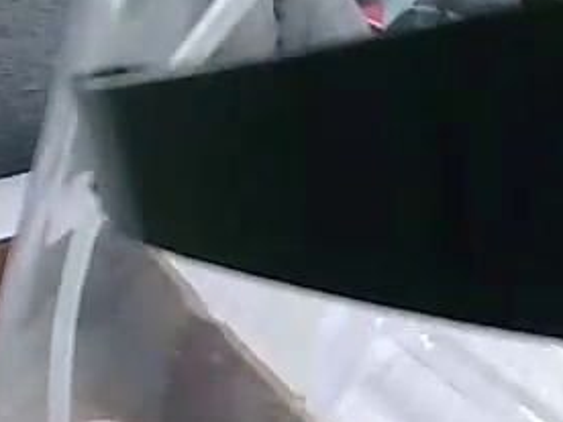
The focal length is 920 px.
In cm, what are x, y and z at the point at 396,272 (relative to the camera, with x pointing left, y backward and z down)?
(-0.9, -7.1, 0.5)

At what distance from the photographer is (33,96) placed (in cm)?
53.4

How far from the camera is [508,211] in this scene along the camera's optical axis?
0.065 m

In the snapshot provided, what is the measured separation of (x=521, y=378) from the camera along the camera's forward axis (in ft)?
1.092

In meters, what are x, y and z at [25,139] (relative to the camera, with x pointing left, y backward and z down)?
(0.139, -0.541, -0.038)

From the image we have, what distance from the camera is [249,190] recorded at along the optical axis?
78 mm

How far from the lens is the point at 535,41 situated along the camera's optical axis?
61mm

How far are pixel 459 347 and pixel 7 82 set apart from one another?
11.72 inches

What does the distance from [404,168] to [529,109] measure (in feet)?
0.036

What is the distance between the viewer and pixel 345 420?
32.5cm

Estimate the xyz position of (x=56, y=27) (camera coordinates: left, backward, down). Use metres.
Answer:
(0.118, -0.530, -0.096)

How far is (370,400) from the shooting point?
1.085 feet

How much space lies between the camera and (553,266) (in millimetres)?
63

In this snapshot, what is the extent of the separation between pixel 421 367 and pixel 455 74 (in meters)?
0.290

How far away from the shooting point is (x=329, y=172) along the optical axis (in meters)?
0.073

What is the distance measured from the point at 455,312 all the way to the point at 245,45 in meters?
0.048
